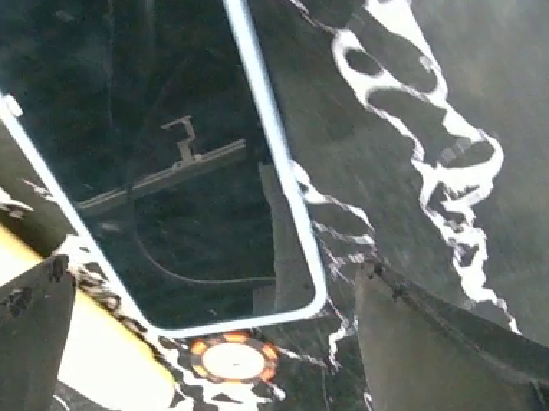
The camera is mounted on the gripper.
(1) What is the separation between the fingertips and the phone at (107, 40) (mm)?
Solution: Approximately 70 millimeters.
